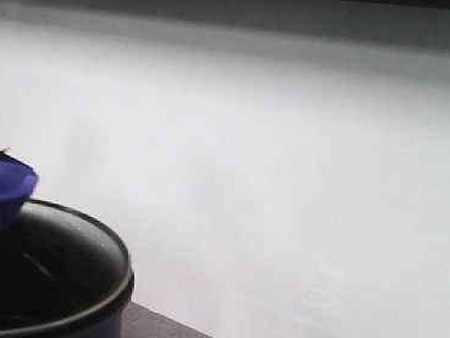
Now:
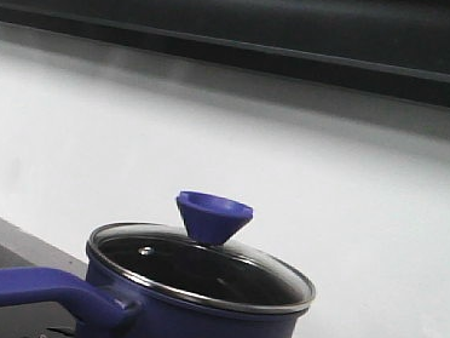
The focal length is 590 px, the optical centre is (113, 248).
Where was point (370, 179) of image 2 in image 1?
[242, 98]
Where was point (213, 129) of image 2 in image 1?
[67, 56]
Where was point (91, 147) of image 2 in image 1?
out of view
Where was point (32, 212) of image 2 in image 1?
out of view
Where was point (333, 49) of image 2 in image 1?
out of view
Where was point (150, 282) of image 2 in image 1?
out of view
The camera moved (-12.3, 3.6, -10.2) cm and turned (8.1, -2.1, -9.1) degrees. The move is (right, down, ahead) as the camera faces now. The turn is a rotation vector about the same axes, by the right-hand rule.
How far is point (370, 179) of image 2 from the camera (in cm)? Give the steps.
Match in image 1: (242, 98)
Lens distortion: small
Corrected for the turn = (242, 98) rotated by (-8.1, 2.1, 9.1) degrees = (277, 206)
Disparity in x = 277 - 370 = -93 px
Pixels from centre = 277 - 113 = 164 px
Depth = (focal length * move right - pixels from centre * move ahead) / disparity = (590 * (-12.3) - 164 * (-10.2)) / (-93) = (-7257 - (-1672.8)) / (-93) = -5584.2 / (-93) = 60.0 cm
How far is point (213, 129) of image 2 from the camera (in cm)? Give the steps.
Match in image 1: (67, 56)
Lens distortion: small
Corrected for the turn = (67, 56) rotated by (-8.1, 2.1, 9.1) degrees = (113, 142)
Disparity in x = 113 - 213 = -100 px
Pixels from centre = 113 - 113 = 0 px
Depth = (focal length * move right - pixels from centre * move ahead) / disparity = (590 * (-12.3) - 0 * (-10.2)) / (-100) = (-7257 - 0) / (-100) = -7257 / (-100) = 72.6 cm
